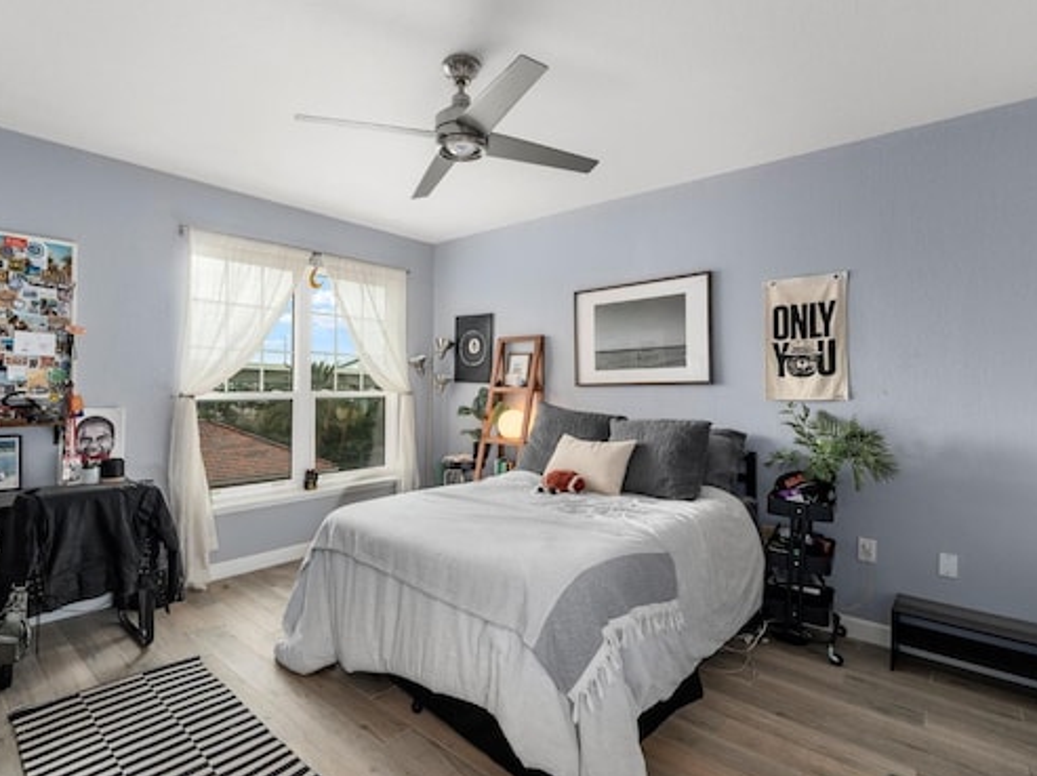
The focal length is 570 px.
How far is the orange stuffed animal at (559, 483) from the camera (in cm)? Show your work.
Edge pixels: (539, 483), (585, 483)
Real size ≈ 24.5 cm
Size in pixels = 585 - 539 = 46 px
Distance = focal length · real size / size in pixels = 570 · 24.5 / 46 = 303.6 cm
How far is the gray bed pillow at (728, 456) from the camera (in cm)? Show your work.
Edge pixels: (730, 429), (724, 490)
Real size ≈ 34.2 cm
Size in pixels = √((730 - 724)² + (490 - 429)²) = 61 px
Distance = focal length · real size / size in pixels = 570 · 34.2 / 61 = 319.6 cm
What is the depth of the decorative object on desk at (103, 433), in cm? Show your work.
Edge pixels: (98, 407), (98, 464)
Real size ≈ 31.3 cm
Size in pixels = 464 - 407 = 57 px
Distance = focal length · real size / size in pixels = 570 · 31.3 / 57 = 313.0 cm
